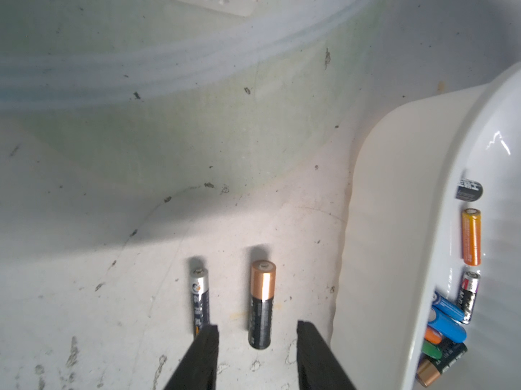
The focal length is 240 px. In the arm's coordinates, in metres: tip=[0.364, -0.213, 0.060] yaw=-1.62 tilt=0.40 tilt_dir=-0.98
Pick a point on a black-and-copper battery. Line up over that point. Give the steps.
Black-and-copper battery: at (263, 269)
Going straight down, the gripper lands at: (231, 264)
Gap right in the image: about 0.016 m
Gap up in the image: about -0.001 m
Image right, in the arm's axes = (cos(yaw), sin(yaw)) = (cos(-1.62), sin(-1.62)) = (-0.049, -0.999)
Image up, in the arm's axes = (-sin(yaw), cos(yaw)) = (0.999, -0.049)
Move = gap right * image right + gap up * image up = 0.016 * (-0.049, -0.999) + (-0.001) * (0.999, -0.049) = (-0.002, -0.016) m
Goal = tip + move = (0.364, -0.213) + (-0.002, -0.016) = (0.362, -0.229) m
Distance to move = sqrt((-0.002)^2 + (-0.016)^2) = 0.016 m
Lined up already (within 0.02 m)? 0.016 < 0.02, so yes
